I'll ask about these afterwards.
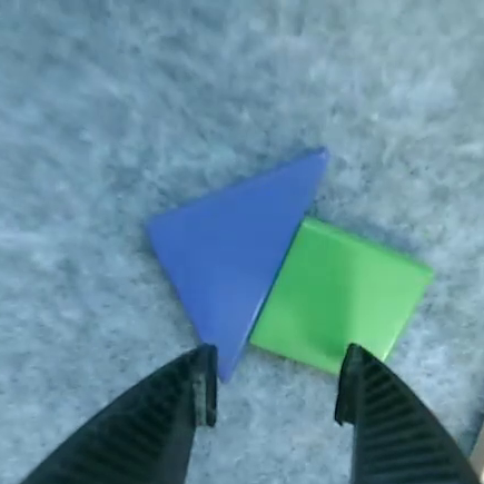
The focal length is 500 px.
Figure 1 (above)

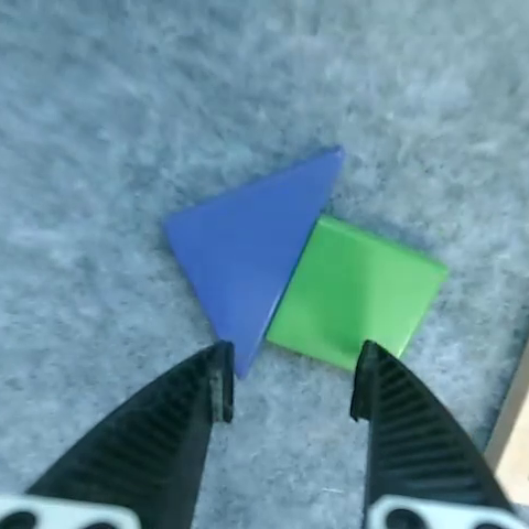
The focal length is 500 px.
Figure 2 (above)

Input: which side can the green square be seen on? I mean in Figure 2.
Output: right
